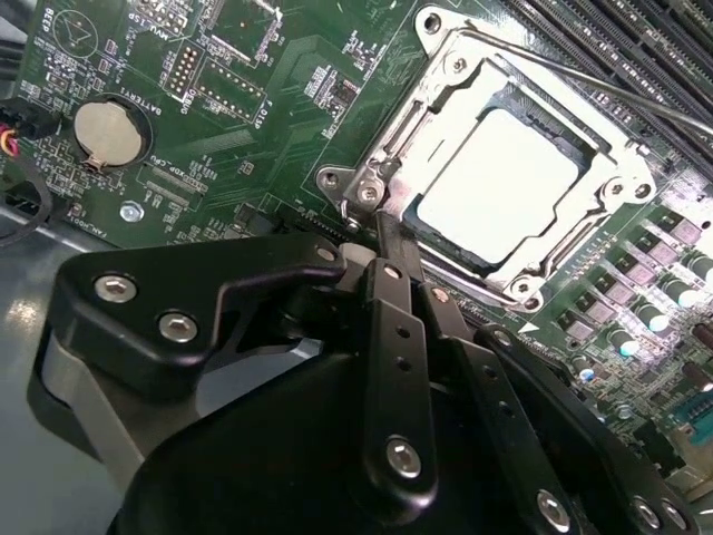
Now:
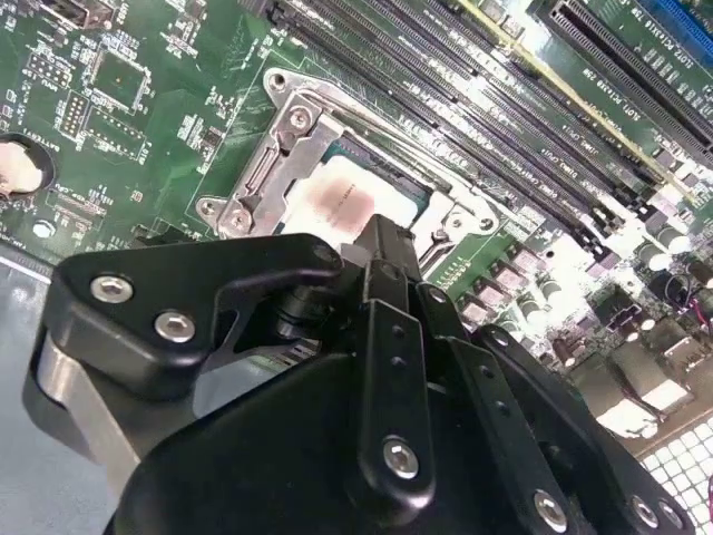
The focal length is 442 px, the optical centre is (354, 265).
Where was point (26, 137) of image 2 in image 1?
[123, 98]
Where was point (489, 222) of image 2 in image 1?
[646, 188]
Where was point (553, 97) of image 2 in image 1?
out of view
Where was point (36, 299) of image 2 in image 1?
hidden
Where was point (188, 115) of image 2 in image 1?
[321, 66]
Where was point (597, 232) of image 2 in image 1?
out of view
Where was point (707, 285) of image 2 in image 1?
out of view
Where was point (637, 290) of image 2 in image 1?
out of view
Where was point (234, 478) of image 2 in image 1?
on the gripper
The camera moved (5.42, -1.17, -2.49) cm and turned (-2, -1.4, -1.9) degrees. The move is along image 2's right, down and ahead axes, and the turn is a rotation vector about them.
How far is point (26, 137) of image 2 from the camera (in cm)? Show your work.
Match in image 1: (123, 98)
Lens distortion: small
With the camera's turn undone = (123, 98) rotated by (2, 1.4, 1.9) degrees = (139, 75)
Shift in x = 139 - 26 = 113 px
Pixels from centre = 139 - 354 = -215 px
Depth = (focal length × move right - pixels from centre × move ahead) / shift = (442 × 5.42 - (-215) × (-2.49)) / 113 = (2395.64 - 535.35) / 113 = 1860.29 / 113 = 16.5 cm
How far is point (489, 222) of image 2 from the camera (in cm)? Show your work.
Match in image 1: (646, 188)
Lens distortion: small
With the camera's turn undone = (646, 188) rotated by (2, 1.4, 1.9) degrees = (666, 181)
Shift in x = 666 - 489 = 177 px
Pixels from centre = 666 - 354 = 312 px
Depth = (focal length × move right - pixels from centre × move ahead) / shift = (442 × 5.42 - 312 × (-2.49)) / 177 = (2395.64 - (-776.88)) / 177 = 3172.52 / 177 = 17.9 cm
